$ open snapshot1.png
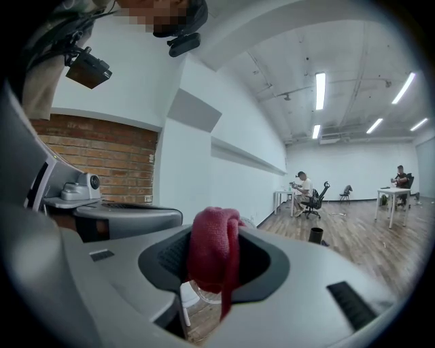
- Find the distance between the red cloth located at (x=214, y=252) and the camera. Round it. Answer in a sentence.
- The distance between the camera and the red cloth located at (x=214, y=252) comes out to 7 centimeters.
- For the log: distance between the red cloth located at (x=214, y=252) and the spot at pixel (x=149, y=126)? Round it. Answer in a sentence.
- The distance separating the red cloth located at (x=214, y=252) and the spot at pixel (x=149, y=126) is roughly 80 centimeters.
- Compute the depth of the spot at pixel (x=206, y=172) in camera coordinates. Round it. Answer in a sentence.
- Relative to the camera, the spot at pixel (x=206, y=172) sits at a depth of 83 centimeters.
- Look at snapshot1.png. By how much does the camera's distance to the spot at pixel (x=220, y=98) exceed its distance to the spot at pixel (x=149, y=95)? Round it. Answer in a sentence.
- Compared with the spot at pixel (x=149, y=95), the spot at pixel (x=220, y=98) is farther from the lens by 23 centimeters.
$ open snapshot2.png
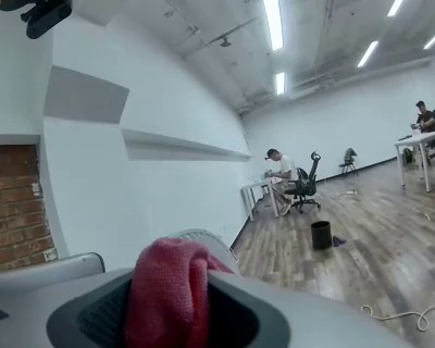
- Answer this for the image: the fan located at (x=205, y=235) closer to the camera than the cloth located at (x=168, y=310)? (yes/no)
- no
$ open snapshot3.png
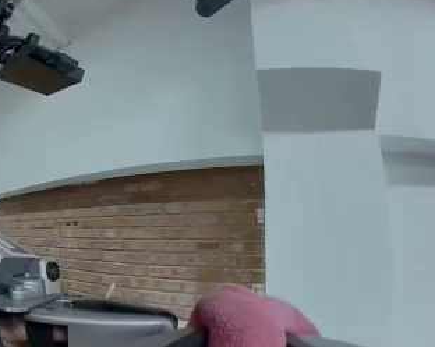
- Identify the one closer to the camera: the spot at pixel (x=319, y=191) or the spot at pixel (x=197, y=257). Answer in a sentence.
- Measured from the camera, the closer of the spot at pixel (x=319, y=191) and the spot at pixel (x=197, y=257) is the spot at pixel (x=319, y=191).
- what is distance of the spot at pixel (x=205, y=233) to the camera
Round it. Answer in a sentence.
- The camera sees the spot at pixel (x=205, y=233) at a depth of 85 centimeters.
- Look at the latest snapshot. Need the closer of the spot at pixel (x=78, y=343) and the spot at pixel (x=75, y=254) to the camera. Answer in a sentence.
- Of the spot at pixel (x=75, y=254) and the spot at pixel (x=78, y=343), the one nearer the lens is the spot at pixel (x=78, y=343).
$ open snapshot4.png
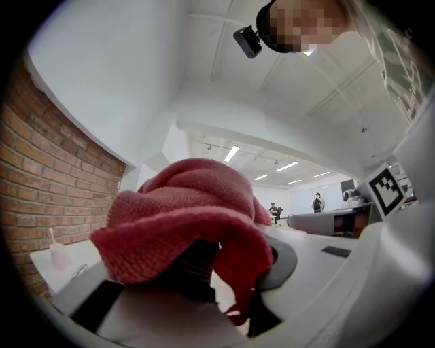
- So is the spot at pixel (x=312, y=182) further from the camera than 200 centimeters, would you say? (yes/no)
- yes
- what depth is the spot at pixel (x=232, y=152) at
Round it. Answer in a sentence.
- The camera is separated from the spot at pixel (x=232, y=152) by 334 centimeters.
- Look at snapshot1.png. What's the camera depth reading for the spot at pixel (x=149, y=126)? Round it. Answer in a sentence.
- The z-distance from the camera to the spot at pixel (x=149, y=126) is 60 centimeters.
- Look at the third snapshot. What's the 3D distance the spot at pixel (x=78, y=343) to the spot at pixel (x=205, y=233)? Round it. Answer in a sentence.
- The straight-line distance between the spot at pixel (x=78, y=343) and the spot at pixel (x=205, y=233) is 77 centimeters.
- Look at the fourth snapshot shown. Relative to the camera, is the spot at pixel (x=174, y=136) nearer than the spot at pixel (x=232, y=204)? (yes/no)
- no
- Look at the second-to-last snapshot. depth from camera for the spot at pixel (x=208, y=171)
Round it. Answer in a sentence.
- The z-distance from the camera to the spot at pixel (x=208, y=171) is 95 centimeters.
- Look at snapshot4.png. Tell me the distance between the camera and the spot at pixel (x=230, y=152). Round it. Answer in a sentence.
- The spot at pixel (x=230, y=152) has a depth from the camera of 335 centimeters.
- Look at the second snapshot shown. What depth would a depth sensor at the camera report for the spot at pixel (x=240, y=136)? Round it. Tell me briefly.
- The depth of the spot at pixel (x=240, y=136) is 440 centimeters.
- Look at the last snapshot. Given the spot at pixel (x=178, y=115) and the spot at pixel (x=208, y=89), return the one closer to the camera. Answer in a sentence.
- In the comparison between the spot at pixel (x=178, y=115) and the spot at pixel (x=208, y=89), the closer to the camera is the spot at pixel (x=178, y=115).
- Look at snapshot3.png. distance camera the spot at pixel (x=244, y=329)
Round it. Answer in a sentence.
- From where the picture was taken, the spot at pixel (x=244, y=329) is about 8 centimeters away.
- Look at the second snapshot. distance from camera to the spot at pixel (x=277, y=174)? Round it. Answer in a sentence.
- Looking through the camera, the spot at pixel (x=277, y=174) is about 318 centimeters away.
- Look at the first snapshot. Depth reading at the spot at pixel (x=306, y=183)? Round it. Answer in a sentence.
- In camera coordinates, the spot at pixel (x=306, y=183) has a depth of 227 centimeters.
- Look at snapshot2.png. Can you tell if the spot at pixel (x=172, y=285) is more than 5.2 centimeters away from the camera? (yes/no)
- yes
